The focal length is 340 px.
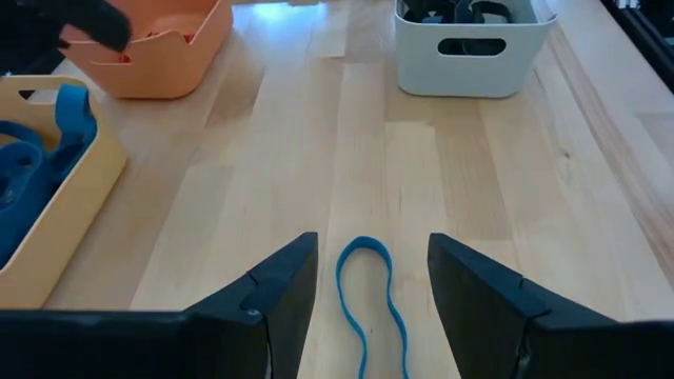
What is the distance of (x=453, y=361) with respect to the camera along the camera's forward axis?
21.1 cm

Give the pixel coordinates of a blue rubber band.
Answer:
(369, 295)

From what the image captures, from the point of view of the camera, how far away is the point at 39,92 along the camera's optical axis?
0.298 meters

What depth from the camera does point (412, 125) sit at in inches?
13.05

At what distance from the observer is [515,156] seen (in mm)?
301

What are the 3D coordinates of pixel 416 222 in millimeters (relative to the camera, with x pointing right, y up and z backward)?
(60, -23, -269)

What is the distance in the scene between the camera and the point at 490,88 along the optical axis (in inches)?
13.12

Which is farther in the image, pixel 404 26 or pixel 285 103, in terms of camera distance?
pixel 285 103

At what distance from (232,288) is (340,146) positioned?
0.862 ft

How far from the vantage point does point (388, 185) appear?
0.958 ft

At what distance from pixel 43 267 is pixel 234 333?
0.279 metres

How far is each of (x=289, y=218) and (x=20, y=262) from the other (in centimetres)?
18.0

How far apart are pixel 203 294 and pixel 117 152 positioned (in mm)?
164

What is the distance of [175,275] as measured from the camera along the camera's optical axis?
0.848 ft

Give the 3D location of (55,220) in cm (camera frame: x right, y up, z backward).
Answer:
(-20.9, -2.0, -24.8)

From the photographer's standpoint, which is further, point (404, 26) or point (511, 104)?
point (511, 104)

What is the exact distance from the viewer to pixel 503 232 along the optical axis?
0.849 ft
